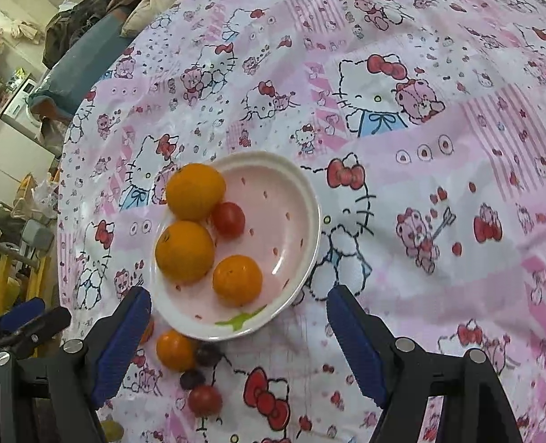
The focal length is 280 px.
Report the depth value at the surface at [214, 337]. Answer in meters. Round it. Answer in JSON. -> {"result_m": 0.21}
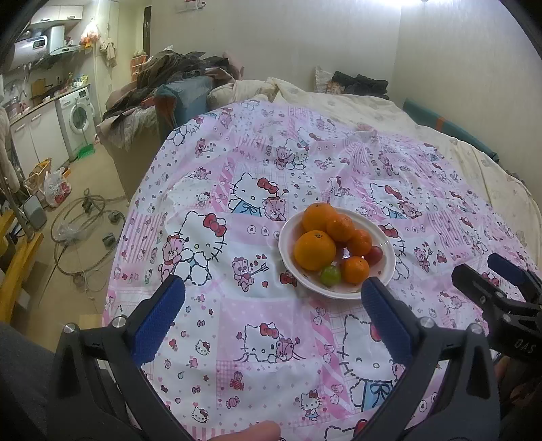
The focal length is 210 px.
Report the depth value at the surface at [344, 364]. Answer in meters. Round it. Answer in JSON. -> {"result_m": 0.20}
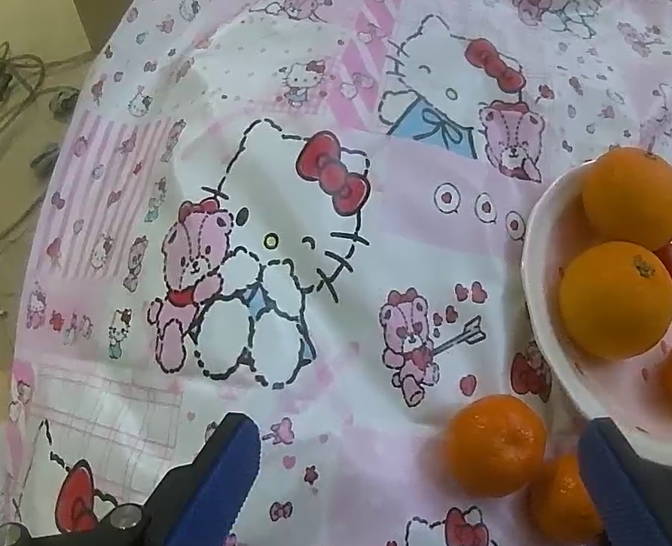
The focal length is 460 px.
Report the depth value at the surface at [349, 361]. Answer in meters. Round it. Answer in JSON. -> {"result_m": 0.20}
